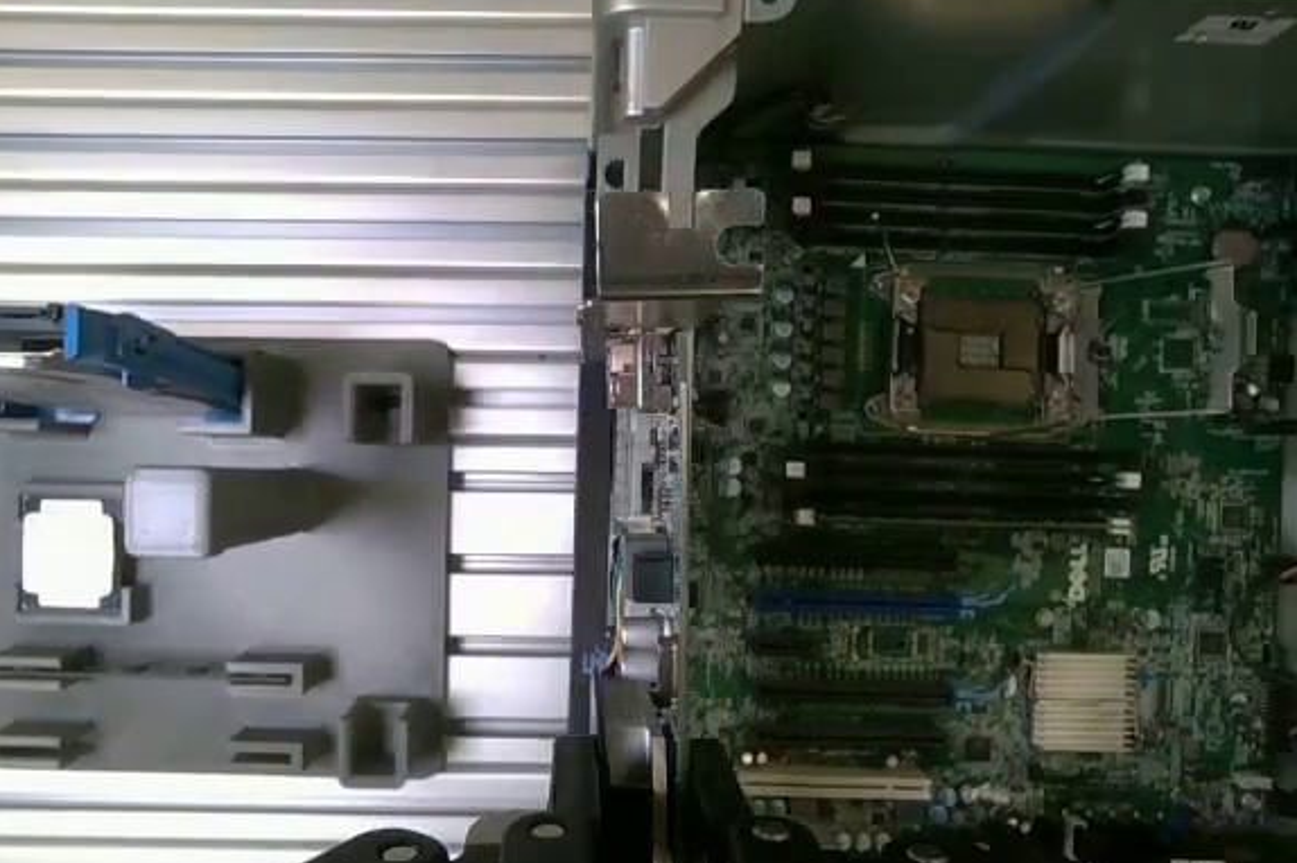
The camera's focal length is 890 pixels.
Would pulling the CPU socket to the right bring it closer to the centre of the photo?
(a) no (b) yes
a
If the square silver finned heatsink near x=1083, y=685 were pushed sideways toward the image's middle, would it go left or right?
(a) right (b) left
b
